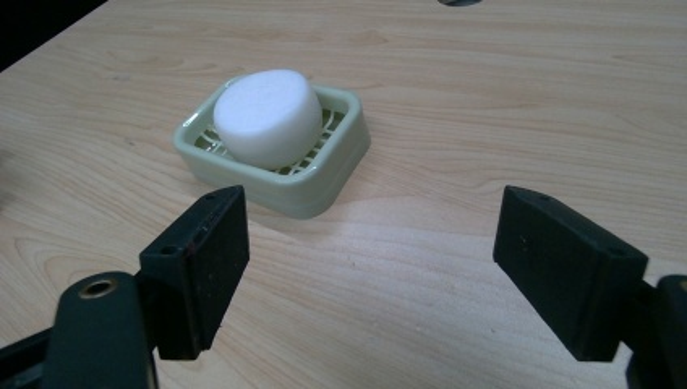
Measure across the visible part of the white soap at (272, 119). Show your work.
True size: about 6.5 cm
Endpoints: (214, 119), (321, 119)
Size in pixels = 321 - 214 = 107 px
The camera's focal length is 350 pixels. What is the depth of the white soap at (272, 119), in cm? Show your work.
Depth = focal length * true size / size in pixels = 350 * 6.5 / 107 = 21.3 cm
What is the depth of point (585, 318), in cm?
7.1
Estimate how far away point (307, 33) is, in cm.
36.1
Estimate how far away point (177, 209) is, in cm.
24.5
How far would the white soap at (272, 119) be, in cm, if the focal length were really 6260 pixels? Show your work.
Depth = focal length * true size / size in pixels = 6260 * 6.5 / 107 = 380.3 cm
